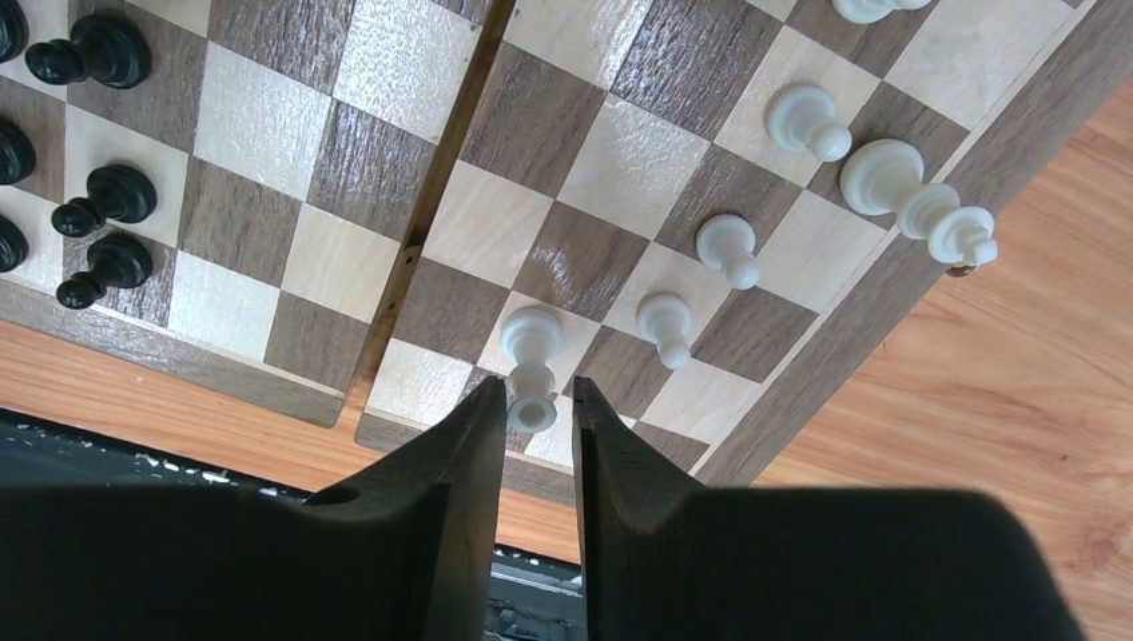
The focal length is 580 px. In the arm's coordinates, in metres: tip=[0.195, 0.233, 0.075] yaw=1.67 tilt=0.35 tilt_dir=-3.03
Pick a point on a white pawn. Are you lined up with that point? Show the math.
White pawn: pixel (726, 237)
Going straight down, the gripper lands at: (538, 389)
Gap right in the picture: about 0.050 m
Gap up in the picture: about 0.033 m
Picture right, in the arm's axes = (cos(yaw), sin(yaw)) = (cos(1.67), sin(1.67)) = (-0.099, 0.995)
Picture up, in the arm's axes = (-sin(yaw), cos(yaw)) = (-0.995, -0.099)
Move = gap right * picture right + gap up * picture up = 0.050 * (-0.099, 0.995) + 0.033 * (-0.995, -0.099) = (-0.038, 0.046) m
Goal = tip + move = (0.195, 0.233) + (-0.038, 0.046) = (0.157, 0.279) m
Length of the move = sqrt((-0.038)^2 + 0.046^2) = 0.060 m
Lined up (within 0.02 m)? 0.060 >= 0.02, so no
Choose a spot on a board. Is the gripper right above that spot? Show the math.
Board: pixel (615, 150)
Going straight down, the gripper lands at: (538, 389)
Gap right in the picture: about 0.020 m
Gap up in the picture: about 0.055 m
Picture right, in the arm's axes = (cos(yaw), sin(yaw)) = (cos(1.67), sin(1.67)) = (-0.099, 0.995)
Picture up, in the arm's axes = (-sin(yaw), cos(yaw)) = (-0.995, -0.099)
Move = gap right * picture right + gap up * picture up = 0.020 * (-0.099, 0.995) + 0.055 * (-0.995, -0.099) = (-0.057, 0.014) m
Goal = tip + move = (0.195, 0.233) + (-0.057, 0.014) = (0.138, 0.247) m
Length of the move = sqrt((-0.057)^2 + 0.014^2) = 0.059 m
Lined up (within 0.02 m)? 0.059 >= 0.02, so no
